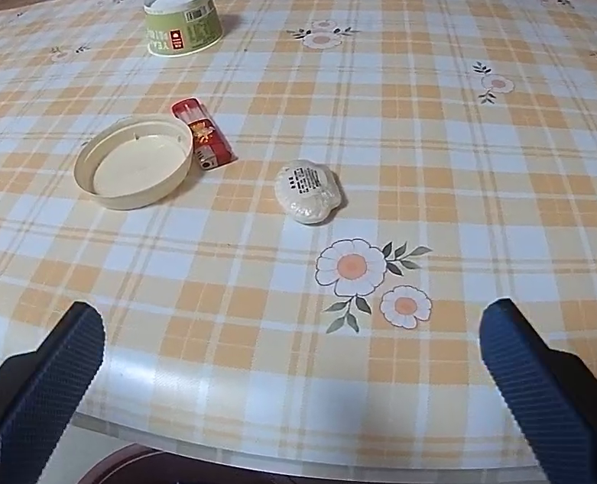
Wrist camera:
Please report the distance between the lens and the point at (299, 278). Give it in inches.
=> ~10.3 in
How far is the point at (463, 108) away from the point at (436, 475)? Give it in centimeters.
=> ~27.2 cm
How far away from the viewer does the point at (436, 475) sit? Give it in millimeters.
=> ~203 mm
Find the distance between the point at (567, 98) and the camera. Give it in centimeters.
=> ~35.0 cm
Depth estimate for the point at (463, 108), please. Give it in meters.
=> ~0.349 m
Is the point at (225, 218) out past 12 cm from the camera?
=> Yes
